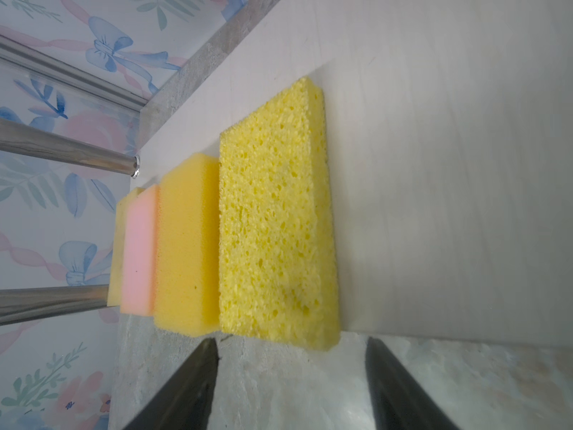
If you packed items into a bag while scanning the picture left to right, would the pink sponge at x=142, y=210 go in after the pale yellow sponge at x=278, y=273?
no

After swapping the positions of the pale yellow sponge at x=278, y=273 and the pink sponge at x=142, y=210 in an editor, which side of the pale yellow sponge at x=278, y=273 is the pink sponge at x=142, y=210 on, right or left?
right

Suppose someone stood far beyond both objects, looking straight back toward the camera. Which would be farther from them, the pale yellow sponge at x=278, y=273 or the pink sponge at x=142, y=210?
the pale yellow sponge

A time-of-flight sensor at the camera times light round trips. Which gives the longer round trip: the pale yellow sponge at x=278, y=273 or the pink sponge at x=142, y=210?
the pink sponge

